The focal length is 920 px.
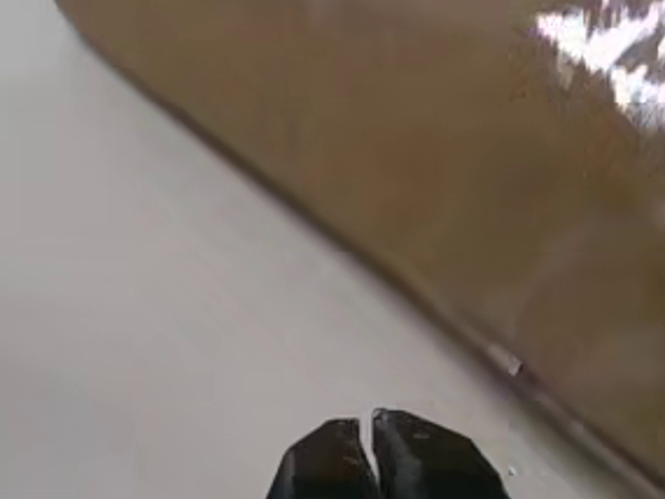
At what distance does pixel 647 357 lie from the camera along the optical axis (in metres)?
0.132

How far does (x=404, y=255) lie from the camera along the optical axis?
165 mm

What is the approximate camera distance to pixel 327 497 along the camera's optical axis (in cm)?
7.6

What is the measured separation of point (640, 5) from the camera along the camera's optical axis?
0.438ft

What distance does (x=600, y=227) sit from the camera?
135 mm

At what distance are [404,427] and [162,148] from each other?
0.154 meters

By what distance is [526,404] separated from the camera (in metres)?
0.164

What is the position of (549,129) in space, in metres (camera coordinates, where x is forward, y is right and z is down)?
(0.139, 0.031, -0.017)

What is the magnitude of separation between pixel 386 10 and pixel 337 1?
11 millimetres

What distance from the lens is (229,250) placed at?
19.8 cm

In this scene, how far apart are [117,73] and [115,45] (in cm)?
2.0

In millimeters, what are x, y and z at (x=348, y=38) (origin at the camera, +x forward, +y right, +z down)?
(164, 3, -36)

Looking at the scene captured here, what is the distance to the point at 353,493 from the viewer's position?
76 mm

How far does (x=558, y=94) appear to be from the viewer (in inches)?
5.43

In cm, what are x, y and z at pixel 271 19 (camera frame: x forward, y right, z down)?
(17.8, -1.1, -4.2)
